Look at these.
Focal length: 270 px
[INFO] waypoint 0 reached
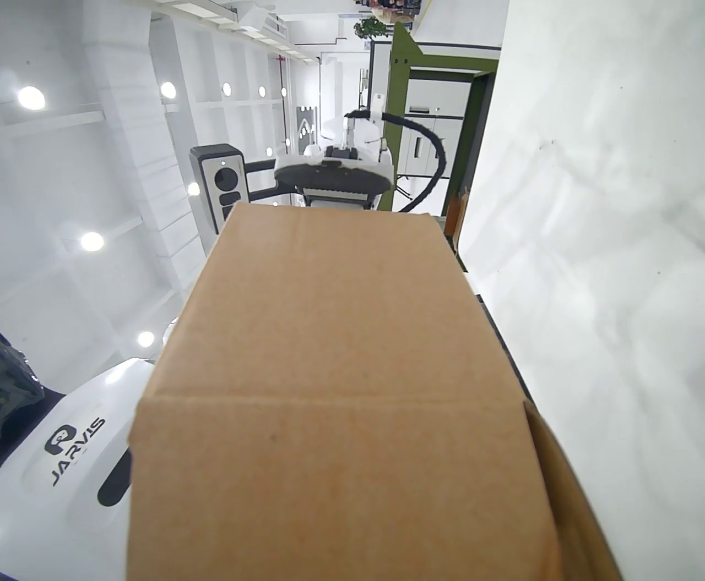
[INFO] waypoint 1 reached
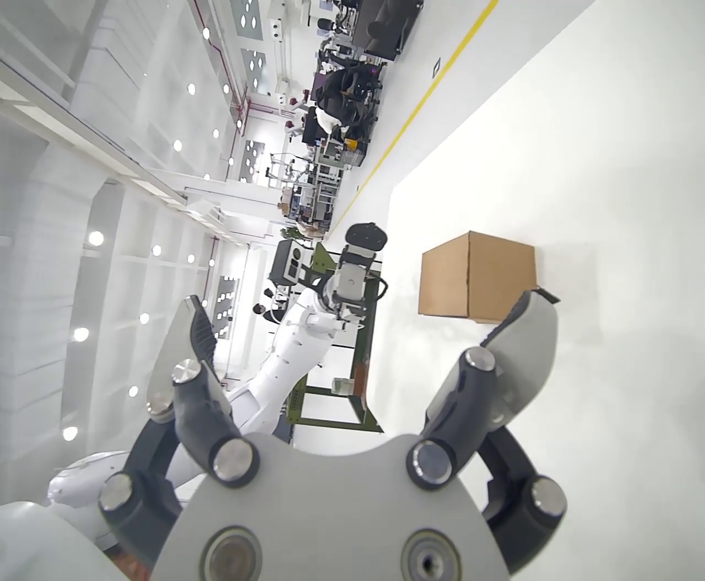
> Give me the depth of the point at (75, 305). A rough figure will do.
About 3.57 m
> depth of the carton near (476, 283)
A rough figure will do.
About 0.24 m
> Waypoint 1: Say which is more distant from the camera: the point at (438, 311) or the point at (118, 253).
The point at (118, 253)
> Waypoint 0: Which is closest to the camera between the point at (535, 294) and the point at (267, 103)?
The point at (535, 294)
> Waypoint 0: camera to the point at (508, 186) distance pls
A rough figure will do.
About 0.37 m
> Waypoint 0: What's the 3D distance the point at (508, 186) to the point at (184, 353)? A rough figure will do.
About 0.44 m
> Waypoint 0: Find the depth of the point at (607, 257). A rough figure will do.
About 0.20 m
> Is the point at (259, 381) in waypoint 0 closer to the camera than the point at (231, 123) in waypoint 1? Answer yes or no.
Yes
